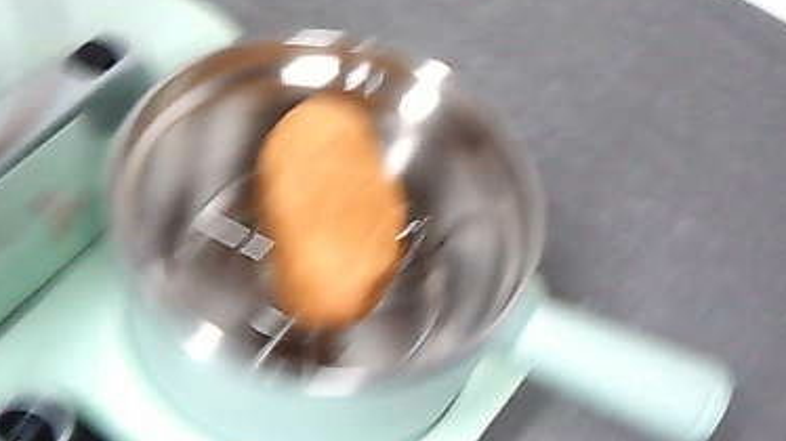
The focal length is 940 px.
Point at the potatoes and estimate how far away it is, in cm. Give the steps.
Position in the image: (326, 204)
Edge pixels: (309, 99), (353, 322)
Span in pixels = sqrt((353 - 309)^2 + (322 - 99)^2) = 227 px
Real span ≈ 9.1 cm
Distance from the camera = focal length * real span / span in pixels = 940 * 9.1 / 227 = 37.7 cm
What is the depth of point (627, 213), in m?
0.54
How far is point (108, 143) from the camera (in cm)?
40.5
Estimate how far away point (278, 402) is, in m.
0.32
